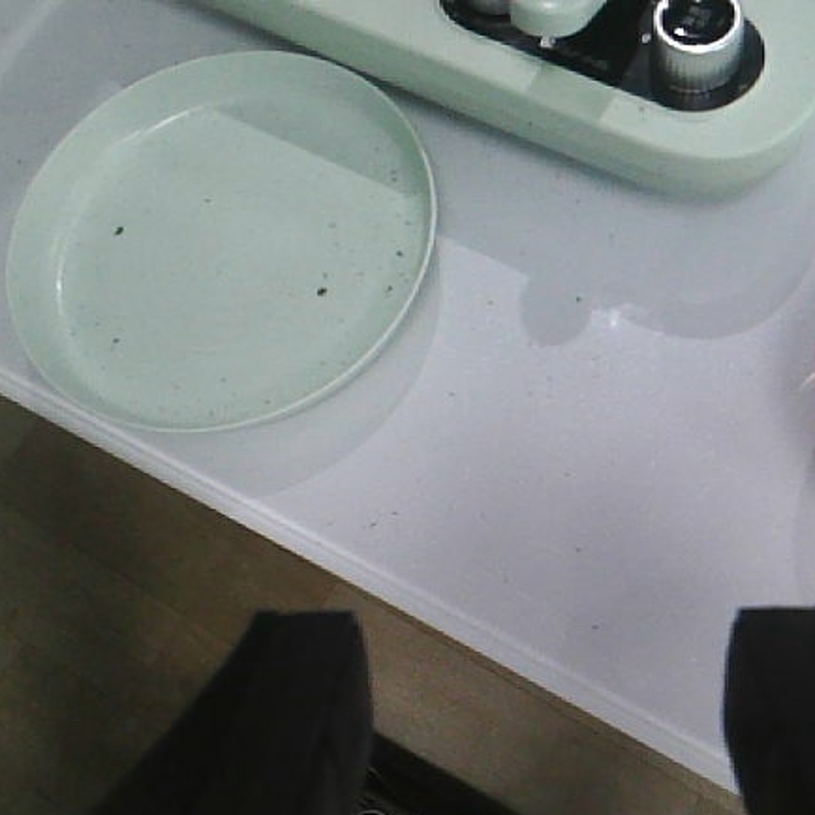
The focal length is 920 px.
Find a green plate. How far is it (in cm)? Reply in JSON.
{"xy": [220, 243], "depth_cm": 40.8}
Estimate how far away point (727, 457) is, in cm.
35.7
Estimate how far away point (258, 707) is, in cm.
9.2
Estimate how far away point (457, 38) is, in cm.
36.3
